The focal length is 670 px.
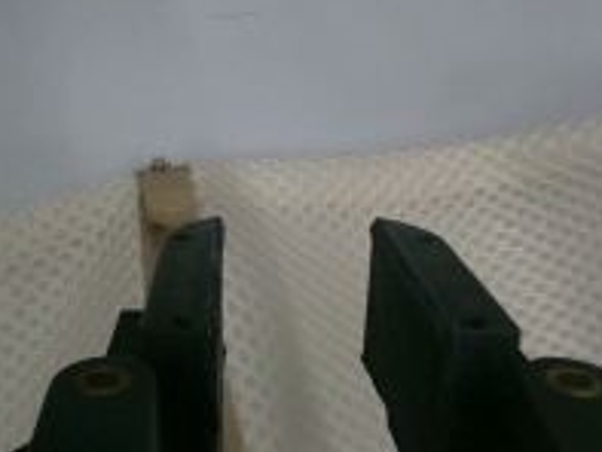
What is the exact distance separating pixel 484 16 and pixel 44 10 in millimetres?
123

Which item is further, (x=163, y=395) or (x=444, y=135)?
(x=444, y=135)

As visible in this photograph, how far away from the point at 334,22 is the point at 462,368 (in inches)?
5.23

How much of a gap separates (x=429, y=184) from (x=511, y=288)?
0.033 m

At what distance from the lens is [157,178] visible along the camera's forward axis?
0.509ft

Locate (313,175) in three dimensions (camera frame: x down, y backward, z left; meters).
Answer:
(-0.013, -0.173, -0.003)

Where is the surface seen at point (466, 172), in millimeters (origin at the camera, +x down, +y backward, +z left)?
(-14, -179, -43)

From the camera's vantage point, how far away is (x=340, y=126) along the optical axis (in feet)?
0.588

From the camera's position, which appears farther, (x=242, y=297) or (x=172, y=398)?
(x=242, y=297)

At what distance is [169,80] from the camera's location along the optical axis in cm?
17.3

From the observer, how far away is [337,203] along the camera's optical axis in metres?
0.172

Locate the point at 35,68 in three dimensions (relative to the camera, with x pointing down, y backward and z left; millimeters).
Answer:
(-41, -167, 69)

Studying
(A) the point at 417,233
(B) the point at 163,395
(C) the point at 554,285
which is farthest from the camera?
(C) the point at 554,285

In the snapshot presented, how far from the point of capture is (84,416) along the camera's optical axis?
0.204ft

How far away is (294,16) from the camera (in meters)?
0.184

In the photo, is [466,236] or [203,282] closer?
[203,282]

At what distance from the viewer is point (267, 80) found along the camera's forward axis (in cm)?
17.8

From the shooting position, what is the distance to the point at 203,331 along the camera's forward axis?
0.247 ft

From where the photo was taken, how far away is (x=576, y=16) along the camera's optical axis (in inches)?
7.96

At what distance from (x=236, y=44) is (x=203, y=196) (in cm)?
4.6

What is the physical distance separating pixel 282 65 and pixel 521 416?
0.424 feet

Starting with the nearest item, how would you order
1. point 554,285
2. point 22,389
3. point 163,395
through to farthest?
point 163,395, point 22,389, point 554,285

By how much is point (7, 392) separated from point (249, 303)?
59 millimetres
